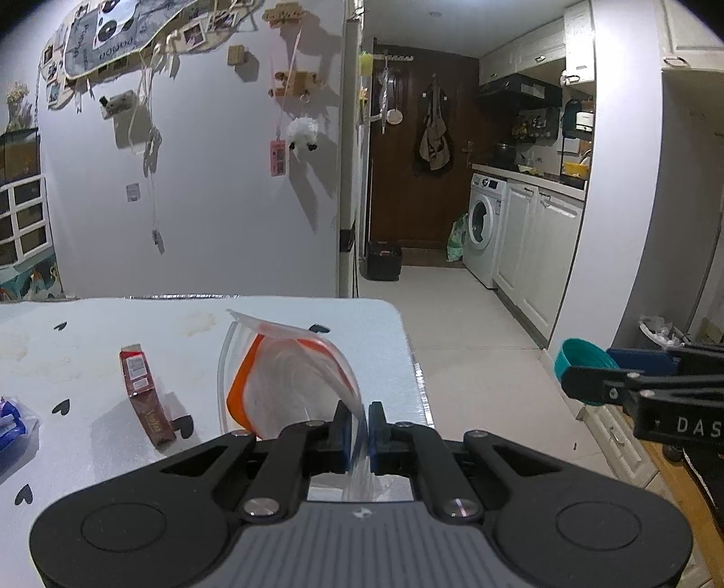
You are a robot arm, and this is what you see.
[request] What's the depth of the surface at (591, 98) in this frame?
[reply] 44.0 inches
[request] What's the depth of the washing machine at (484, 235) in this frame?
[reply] 92.6 inches
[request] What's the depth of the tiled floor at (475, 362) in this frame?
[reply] 63.7 inches
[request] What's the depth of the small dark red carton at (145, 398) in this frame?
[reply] 8.1 inches
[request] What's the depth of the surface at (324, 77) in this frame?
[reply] 27.7 inches
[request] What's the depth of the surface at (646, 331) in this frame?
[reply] 35.4 inches
